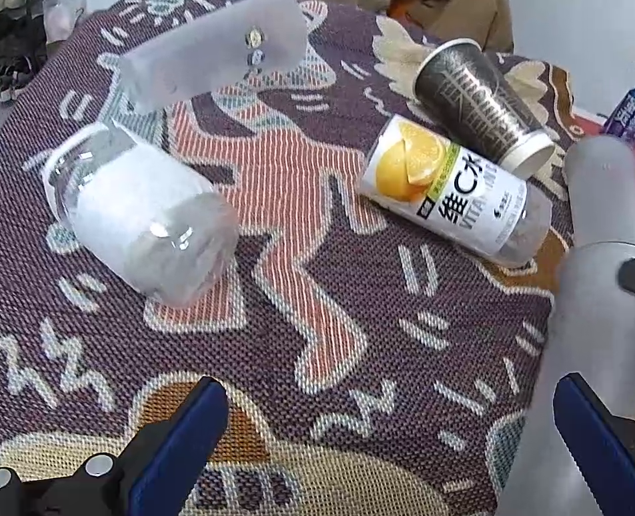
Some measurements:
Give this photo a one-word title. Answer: Containers
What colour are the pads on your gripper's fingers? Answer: Dark blue
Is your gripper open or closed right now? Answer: It is open
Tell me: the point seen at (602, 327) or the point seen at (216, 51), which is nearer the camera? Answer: point seen at (602, 327)
